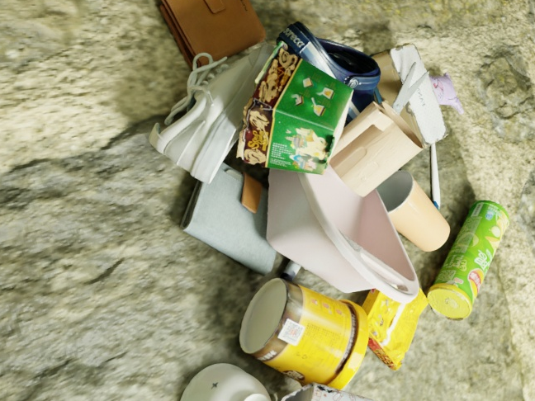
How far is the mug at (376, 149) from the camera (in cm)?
99.0
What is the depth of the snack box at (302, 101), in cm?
88.8
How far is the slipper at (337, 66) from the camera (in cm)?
101.7
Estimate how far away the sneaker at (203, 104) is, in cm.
91.1
